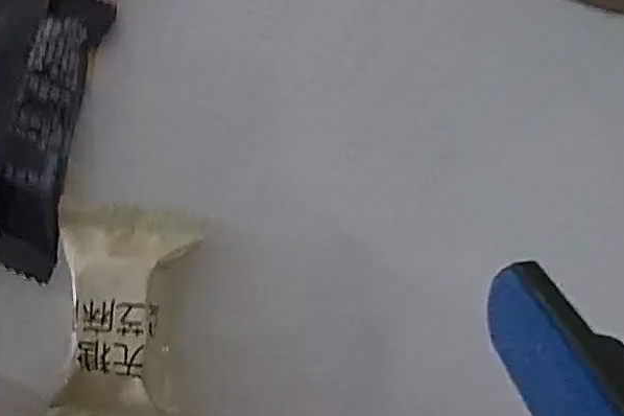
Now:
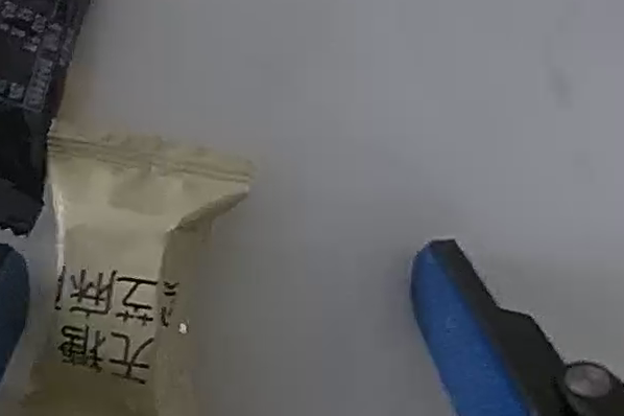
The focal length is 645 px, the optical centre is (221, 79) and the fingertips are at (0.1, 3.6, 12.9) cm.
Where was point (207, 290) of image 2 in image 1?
[183, 312]
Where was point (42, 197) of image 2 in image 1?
[56, 253]
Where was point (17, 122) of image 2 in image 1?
[34, 200]
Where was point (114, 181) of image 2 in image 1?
[108, 238]
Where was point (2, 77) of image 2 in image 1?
[22, 169]
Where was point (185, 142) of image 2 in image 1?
[156, 208]
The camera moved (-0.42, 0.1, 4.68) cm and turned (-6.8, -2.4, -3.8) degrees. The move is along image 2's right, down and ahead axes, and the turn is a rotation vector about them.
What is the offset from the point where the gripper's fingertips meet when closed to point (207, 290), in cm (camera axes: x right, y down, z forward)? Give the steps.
Same point in image 1: (183, 312)
Lens distortion: too large to triangulate
Estimated depth ≈ 11.9 cm
Right of the camera = (x − centre x) × depth ÷ focal length = (207 − 221) × 11.9 ÷ 645 = -0.3 cm
Down from the camera = (y − centre y) × depth ÷ focal length = (290 − 79) × 11.9 ÷ 645 = 3.9 cm
Offset = (right, down, depth) − fingertips = (-0.3, 3.9, 11.9) − (0.1, 3.6, 12.9) = (-0.4, 0.3, -1.0) cm
Between the fingers? yes
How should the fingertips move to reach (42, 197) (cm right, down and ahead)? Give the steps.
Same point in image 1: (56, 253)
Lens distortion: too large to triangulate
Estimated depth ≈ 11.6 cm
Right of the camera ≈ -3.4 cm
Down from the camera ≈ 2.2 cm
Offset = (right, down, depth) − fingertips = (-3.4, 2.2, 11.6) − (0.1, 3.6, 12.9) = (-3.5, -1.4, -1.3) cm
Between the fingers? maybe
